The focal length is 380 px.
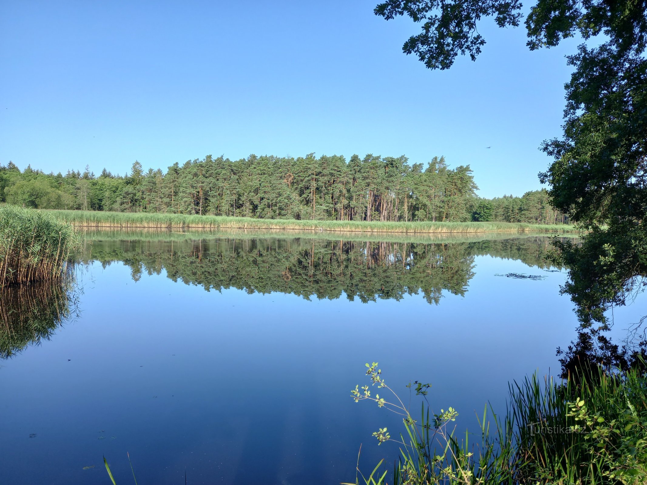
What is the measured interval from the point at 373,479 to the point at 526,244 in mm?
31927

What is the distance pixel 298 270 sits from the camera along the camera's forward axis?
14406 mm

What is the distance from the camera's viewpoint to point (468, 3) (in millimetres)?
5266

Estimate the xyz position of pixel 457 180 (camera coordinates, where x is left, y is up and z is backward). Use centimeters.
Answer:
(-2129, 982, -6003)

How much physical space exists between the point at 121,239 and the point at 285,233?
16628 mm

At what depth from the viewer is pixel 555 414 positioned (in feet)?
9.48

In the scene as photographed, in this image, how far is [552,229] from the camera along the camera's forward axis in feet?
171

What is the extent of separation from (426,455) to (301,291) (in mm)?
8086

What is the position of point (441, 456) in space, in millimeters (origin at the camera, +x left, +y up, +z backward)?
(-764, -1390, -2443)

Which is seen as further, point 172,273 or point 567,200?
point 172,273

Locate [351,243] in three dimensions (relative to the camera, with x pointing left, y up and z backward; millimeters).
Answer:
(-2078, -57, -28391)

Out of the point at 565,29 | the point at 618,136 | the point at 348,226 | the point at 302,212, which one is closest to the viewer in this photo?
the point at 618,136

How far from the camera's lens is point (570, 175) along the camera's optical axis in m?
6.70

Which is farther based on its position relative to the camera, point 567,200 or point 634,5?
point 567,200

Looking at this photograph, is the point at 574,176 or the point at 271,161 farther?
the point at 271,161

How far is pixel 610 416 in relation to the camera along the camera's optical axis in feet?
8.89

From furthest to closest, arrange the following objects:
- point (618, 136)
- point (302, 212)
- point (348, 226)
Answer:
point (302, 212), point (348, 226), point (618, 136)

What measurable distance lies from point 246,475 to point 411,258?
16723mm

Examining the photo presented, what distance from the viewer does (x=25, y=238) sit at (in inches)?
369

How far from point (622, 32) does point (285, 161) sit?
53.5 metres

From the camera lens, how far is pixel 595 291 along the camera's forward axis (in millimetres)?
6352

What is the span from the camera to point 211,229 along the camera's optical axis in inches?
1539

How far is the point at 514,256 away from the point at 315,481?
839 inches
